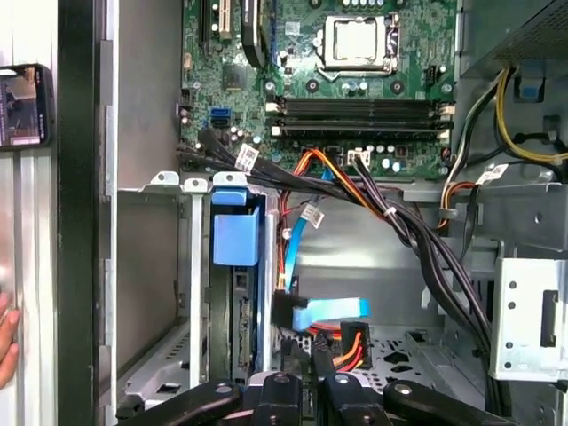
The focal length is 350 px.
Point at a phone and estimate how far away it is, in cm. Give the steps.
Location: (27, 84)
Opposite edges: (27, 65), (27, 148)
Size in pixels = 148 − 65 = 83 px
Actual size ≈ 7.9 cm
Distance from the camera = focal length × actual size / size in pixels = 350 × 7.9 / 83 = 33.3 cm
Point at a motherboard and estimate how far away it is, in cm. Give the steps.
Location: (343, 77)
Opposite edges: (182, 82), (452, 89)
Size in pixels = √((452 − 182)² + (89 − 82)²) = 270 px
Actual size ≈ 24.2 cm
Distance from the camera = focal length × actual size / size in pixels = 350 × 24.2 / 270 = 31.4 cm
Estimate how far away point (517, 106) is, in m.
0.315
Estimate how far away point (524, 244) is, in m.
0.205
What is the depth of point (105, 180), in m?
0.174
